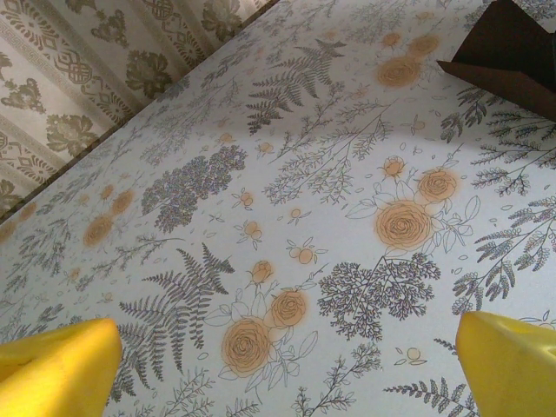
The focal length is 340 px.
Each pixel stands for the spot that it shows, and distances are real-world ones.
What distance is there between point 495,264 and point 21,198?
0.595 meters

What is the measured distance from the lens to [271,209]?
30.8 centimetres

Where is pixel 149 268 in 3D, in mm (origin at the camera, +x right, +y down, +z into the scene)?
(-127, 57, 325)

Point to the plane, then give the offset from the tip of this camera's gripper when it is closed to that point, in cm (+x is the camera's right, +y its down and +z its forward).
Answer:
(512, 52), offset (18.3, -15.9, 17.3)

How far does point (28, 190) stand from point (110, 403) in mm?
377

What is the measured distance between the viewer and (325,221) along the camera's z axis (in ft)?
0.920

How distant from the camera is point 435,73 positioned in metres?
0.319

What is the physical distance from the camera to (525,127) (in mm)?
258

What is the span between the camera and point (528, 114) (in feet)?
0.860

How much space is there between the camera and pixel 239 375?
241 mm

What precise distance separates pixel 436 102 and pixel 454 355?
21.3 centimetres

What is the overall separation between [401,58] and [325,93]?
0.277 ft

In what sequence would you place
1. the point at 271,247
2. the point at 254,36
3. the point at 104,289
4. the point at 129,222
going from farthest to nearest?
the point at 254,36 → the point at 129,222 → the point at 104,289 → the point at 271,247

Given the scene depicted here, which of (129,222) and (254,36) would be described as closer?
(129,222)

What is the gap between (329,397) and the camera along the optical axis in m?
0.213

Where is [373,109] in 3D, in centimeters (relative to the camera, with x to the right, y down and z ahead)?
(8.9, -9.6, 32.4)

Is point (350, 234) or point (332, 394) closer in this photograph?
point (332, 394)

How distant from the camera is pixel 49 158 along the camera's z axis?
487mm
